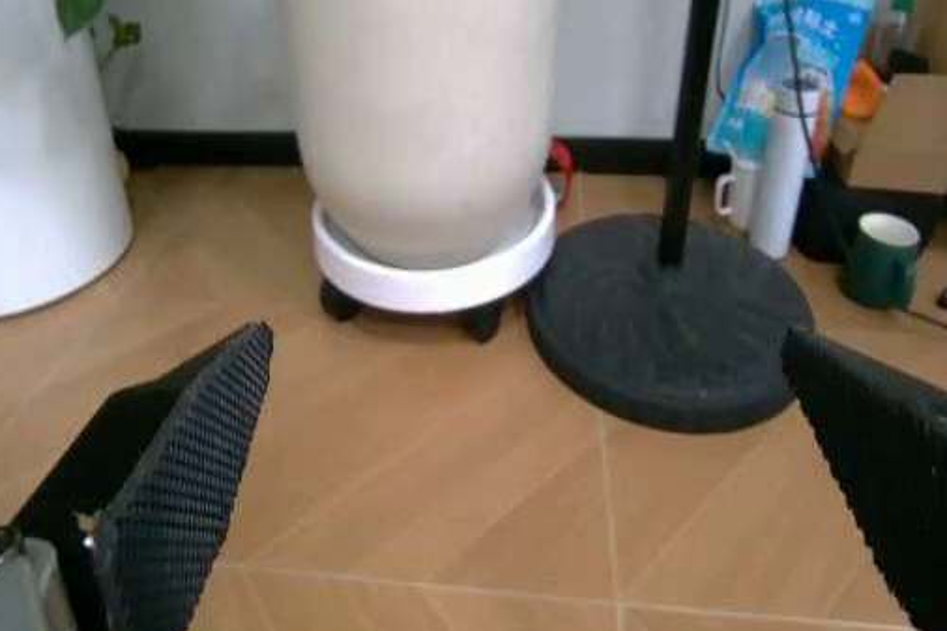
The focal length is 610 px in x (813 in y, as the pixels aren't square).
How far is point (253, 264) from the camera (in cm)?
111.6
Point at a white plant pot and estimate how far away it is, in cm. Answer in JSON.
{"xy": [422, 55], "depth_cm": 73.0}
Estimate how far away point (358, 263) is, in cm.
88.8
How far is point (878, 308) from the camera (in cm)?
95.6
